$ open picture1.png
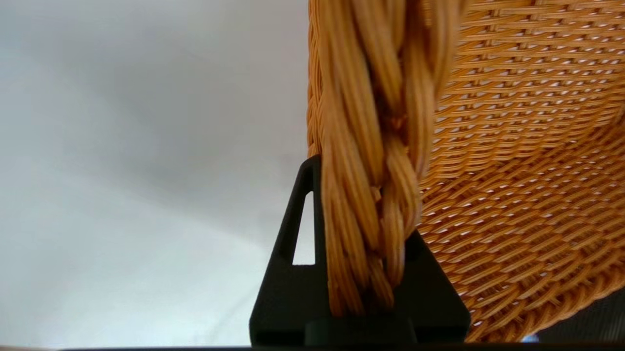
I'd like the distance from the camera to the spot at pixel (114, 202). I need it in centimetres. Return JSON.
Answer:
{"estimate_cm": 18.8}
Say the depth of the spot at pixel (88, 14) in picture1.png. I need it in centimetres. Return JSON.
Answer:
{"estimate_cm": 14.5}
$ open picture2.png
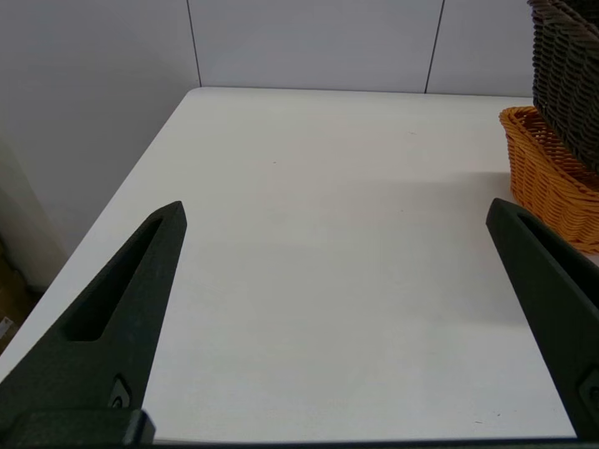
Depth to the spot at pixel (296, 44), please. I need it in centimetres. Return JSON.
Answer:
{"estimate_cm": 66.5}
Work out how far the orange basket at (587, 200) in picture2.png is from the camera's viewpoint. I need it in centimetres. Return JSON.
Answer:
{"estimate_cm": 32.6}
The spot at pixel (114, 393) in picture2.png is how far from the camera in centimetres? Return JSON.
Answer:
{"estimate_cm": 7.3}
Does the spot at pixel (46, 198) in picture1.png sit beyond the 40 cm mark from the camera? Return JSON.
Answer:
{"estimate": false}
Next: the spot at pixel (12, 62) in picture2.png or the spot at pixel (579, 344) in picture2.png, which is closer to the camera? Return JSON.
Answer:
{"estimate": "spot at pixel (579, 344) in picture2.png"}
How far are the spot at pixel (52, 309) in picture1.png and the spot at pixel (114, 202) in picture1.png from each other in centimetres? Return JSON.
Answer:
{"estimate_cm": 8.8}
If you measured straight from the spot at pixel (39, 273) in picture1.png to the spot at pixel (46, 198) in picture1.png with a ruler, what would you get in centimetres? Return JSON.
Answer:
{"estimate_cm": 5.3}
